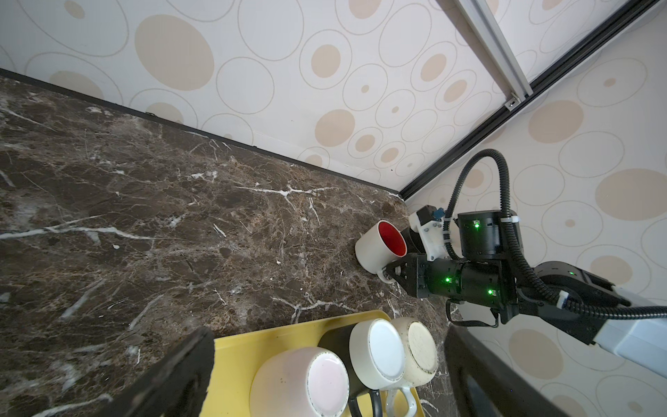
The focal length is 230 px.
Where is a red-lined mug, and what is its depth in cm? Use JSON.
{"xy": [380, 246], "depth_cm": 46.7}
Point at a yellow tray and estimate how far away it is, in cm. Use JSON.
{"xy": [244, 351], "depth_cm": 29.2}
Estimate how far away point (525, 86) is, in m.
0.595
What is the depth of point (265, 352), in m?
0.306
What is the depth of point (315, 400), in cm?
21.5
